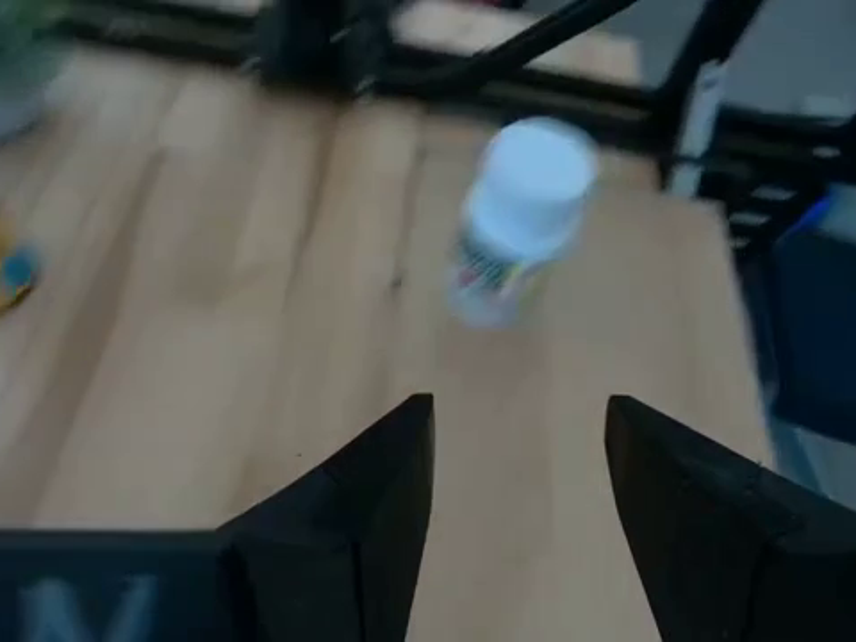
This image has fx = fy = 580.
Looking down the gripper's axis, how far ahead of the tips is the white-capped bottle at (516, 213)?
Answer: 14.6 cm
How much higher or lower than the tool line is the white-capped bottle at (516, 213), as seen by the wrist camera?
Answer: Up by 1.8 cm
